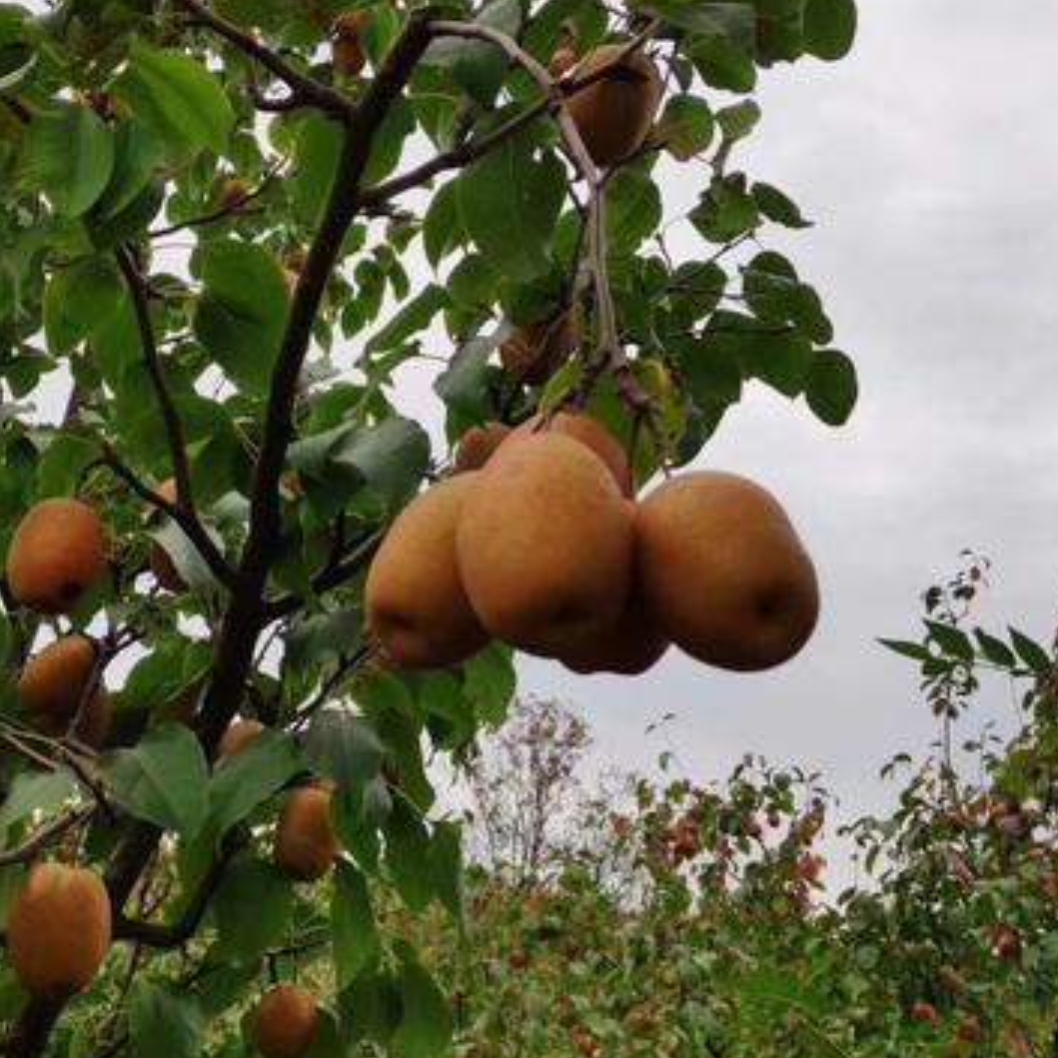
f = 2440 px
How wide is the ripe pear at (543, 543) where the fingers would close on it? Round it. Answer in a sentence. The span of the ripe pear at (543, 543) from edge to edge is 2 in.
How far does the cluster of pears at (588, 558) lie from the point of view of this shot? Round it. Answer in a sentence. The depth of the cluster of pears at (588, 558) is 33 in.
Whats the length of the cluster of pears at (588, 558)
Round it. Answer in a sentence. Judging from the image, the cluster of pears at (588, 558) is about 6 in long.
Along the viewing direction, how far away is the ripe pear at (543, 543)? Round it. Answer in a sentence. The range from the camera to the ripe pear at (543, 543) is 33 in.
